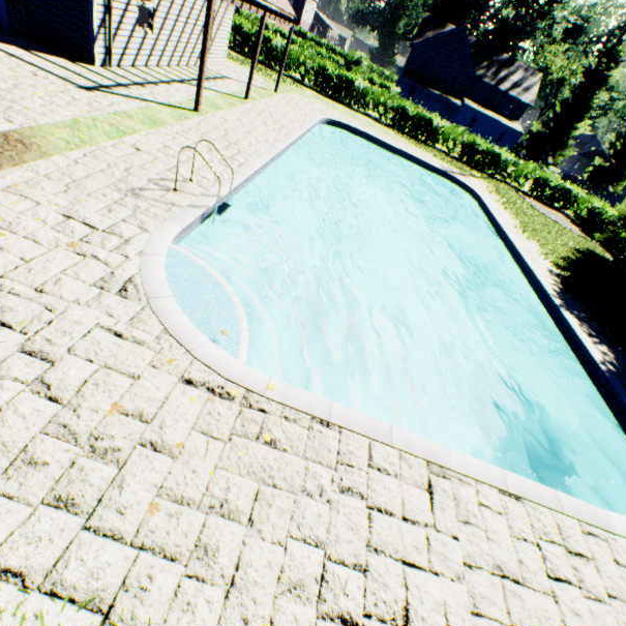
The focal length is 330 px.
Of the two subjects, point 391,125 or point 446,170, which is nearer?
point 446,170

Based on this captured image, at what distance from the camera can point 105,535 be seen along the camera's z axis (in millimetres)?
2521

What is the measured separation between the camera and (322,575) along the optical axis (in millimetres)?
2825

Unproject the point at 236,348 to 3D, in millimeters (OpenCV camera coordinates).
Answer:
(-1022, 475, 4443)

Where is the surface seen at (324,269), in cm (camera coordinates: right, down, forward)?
(39, -146, 1121)

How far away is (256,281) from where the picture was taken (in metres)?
6.83

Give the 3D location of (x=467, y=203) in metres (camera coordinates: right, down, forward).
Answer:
(9.13, -6.46, 19.55)

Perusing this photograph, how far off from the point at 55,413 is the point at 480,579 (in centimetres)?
440

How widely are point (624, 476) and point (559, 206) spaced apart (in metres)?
27.5

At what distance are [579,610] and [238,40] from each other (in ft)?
106

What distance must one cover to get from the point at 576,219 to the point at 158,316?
32.0 metres

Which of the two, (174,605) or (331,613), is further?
(331,613)

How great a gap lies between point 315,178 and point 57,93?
13.4 m

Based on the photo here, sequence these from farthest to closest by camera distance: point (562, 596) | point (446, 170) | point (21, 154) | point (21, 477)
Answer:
1. point (446, 170)
2. point (21, 154)
3. point (562, 596)
4. point (21, 477)

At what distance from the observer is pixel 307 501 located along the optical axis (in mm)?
3235

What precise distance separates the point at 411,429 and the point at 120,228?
666 centimetres

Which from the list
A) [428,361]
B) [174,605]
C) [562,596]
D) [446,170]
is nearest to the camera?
[174,605]

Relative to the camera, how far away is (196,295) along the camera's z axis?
488cm

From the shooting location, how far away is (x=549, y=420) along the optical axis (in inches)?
341

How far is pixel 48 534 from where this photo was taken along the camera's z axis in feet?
7.92

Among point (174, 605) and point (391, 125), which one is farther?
point (391, 125)

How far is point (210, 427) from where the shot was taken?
343 cm

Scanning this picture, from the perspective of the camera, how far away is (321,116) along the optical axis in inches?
714
